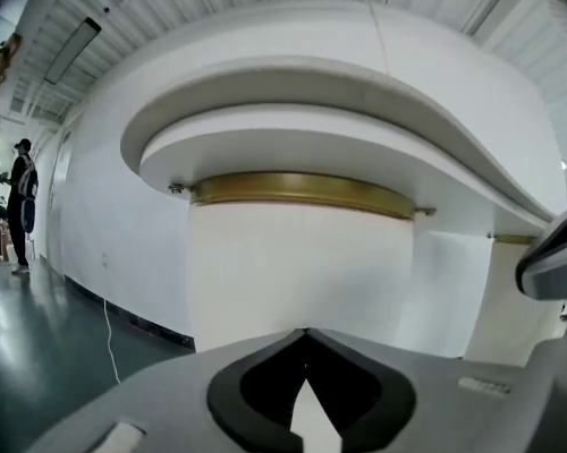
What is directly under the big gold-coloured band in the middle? A plain white panel is directly under the gold-coloured band.
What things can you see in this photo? There are white walls, a curved white overhang, gold-coloured bands, a dark floor, a thin white cord, a standing person and parts of a gripper.
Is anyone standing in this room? Yes, someone is standing over on the left side.
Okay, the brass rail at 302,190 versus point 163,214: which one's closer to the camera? brass rail at 302,190
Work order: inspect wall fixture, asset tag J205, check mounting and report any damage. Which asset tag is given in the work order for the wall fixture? J205
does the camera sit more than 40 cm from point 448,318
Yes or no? Yes
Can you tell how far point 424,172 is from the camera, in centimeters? 10.6
